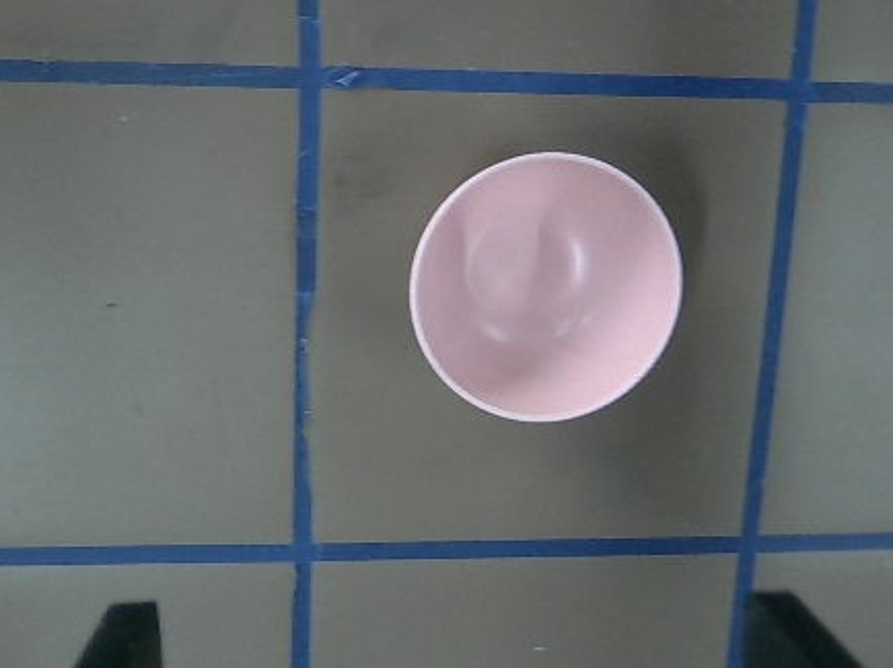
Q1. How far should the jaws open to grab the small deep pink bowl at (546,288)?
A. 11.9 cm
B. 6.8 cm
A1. A. 11.9 cm

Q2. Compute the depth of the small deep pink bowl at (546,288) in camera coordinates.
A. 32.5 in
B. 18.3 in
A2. B. 18.3 in

